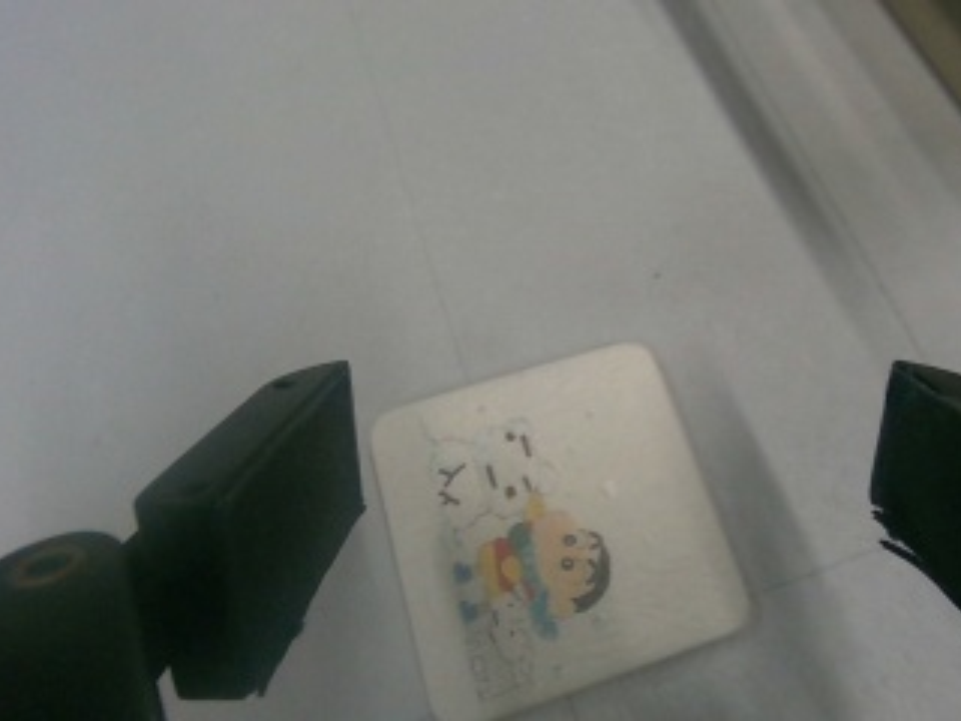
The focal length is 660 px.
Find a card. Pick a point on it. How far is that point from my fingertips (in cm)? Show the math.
Where the fingertips would meet: at (609, 397), depth ≈ 11.2 cm
Card: at (569, 575), depth ≈ 12.0 cm
Ahead = object depth - fingertip depth = 12.0 - 11.2 = 0.8 cm
Right of the fingertips ≈ -0.7 cm
Down from the fingertips ≈ 3.3 cm
Total distance = sqrt(ahead^2 + right^2 + down^2) = sqrt(0.8^2 + (-0.7)^2 + 3.3^2) = 3.5 cm
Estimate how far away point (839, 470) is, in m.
0.130
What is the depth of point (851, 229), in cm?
14.8
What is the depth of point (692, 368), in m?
0.137
